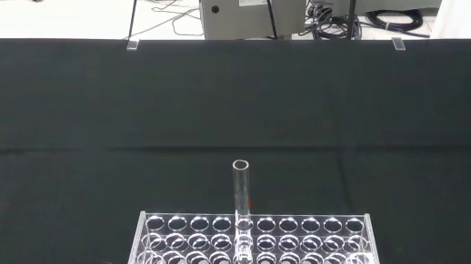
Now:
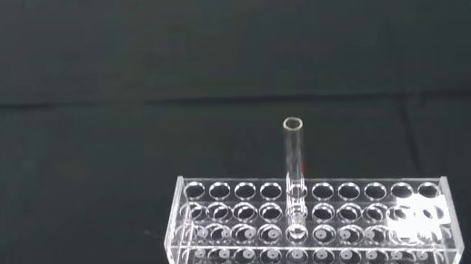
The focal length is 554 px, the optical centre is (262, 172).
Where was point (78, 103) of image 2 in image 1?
[49, 149]
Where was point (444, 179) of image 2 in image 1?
[367, 215]
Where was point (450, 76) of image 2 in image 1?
[381, 133]
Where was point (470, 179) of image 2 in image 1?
[394, 219]
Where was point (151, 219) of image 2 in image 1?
[114, 251]
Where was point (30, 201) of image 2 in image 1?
[2, 235]
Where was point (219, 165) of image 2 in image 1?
[177, 204]
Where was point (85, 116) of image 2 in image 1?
[56, 161]
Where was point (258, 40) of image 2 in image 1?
[216, 98]
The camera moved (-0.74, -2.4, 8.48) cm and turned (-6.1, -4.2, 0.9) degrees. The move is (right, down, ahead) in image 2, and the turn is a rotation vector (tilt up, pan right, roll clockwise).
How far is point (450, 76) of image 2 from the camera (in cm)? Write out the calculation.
In image 1: (381, 133)
Lens distortion: small
With the camera's turn undone = (381, 133) rotated by (6.1, 4.2, -0.9) degrees = (425, 69)
Parallax in x = 425 - 450 = -25 px
Pixels from centre = 425 - 262 = 163 px
Depth = (focal length * move right - pixels from centre * move ahead) / parallax = (554 * (-0.74) - 163 * 8.48) / (-25) = (-409.96 - 1382.24) / (-25) = -1792.2 / (-25) = 71.7 cm
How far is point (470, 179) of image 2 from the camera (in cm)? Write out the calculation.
In image 1: (394, 219)
Lens distortion: small
With the camera's turn undone = (394, 219) rotated by (6.1, 4.2, -0.9) degrees = (438, 158)
Parallax in x = 438 - 470 = -32 px
Pixels from centre = 438 - 262 = 176 px
Depth = (focal length * move right - pixels from centre * move ahead) / parallax = (554 * (-0.74) - 176 * 8.48) / (-32) = (-409.96 - 1492.48) / (-32) = -1902.44 / (-32) = 59.5 cm
